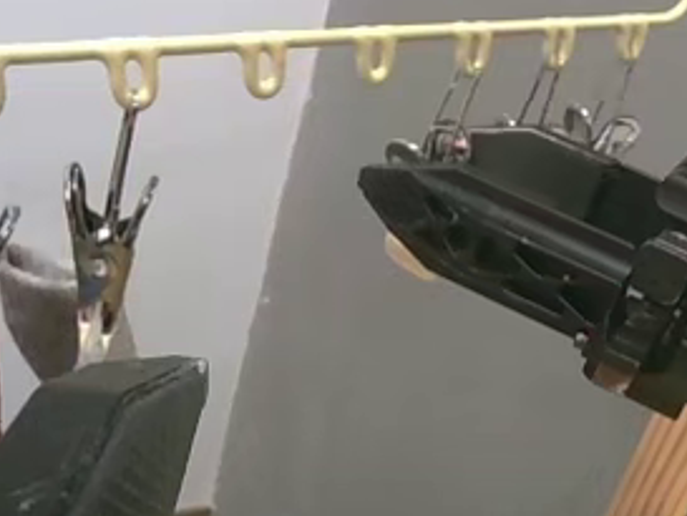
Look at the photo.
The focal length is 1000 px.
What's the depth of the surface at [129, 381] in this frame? 8.7 centimeters
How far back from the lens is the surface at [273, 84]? 23.1 centimeters
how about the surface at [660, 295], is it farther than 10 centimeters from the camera yep
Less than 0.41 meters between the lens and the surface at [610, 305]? yep
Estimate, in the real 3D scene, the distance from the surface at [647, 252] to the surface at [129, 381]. 15.1 centimeters
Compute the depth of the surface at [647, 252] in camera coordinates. 21.1 centimeters
